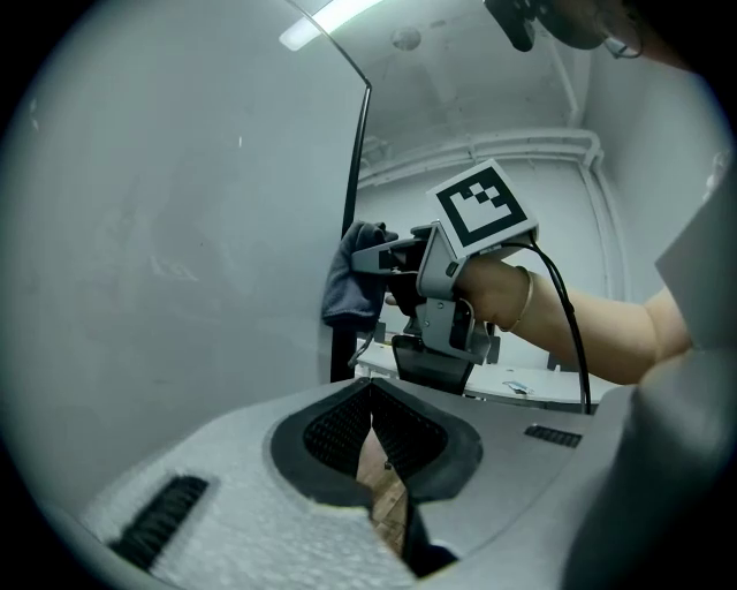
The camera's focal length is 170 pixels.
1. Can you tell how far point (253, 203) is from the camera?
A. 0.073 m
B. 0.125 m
B. 0.125 m
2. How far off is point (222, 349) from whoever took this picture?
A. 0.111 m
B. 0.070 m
A. 0.111 m
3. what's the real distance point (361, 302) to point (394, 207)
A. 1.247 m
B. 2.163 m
B. 2.163 m
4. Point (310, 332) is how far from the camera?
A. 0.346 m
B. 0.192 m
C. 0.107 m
B. 0.192 m
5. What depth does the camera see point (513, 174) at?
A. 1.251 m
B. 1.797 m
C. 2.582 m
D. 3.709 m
A. 1.251 m
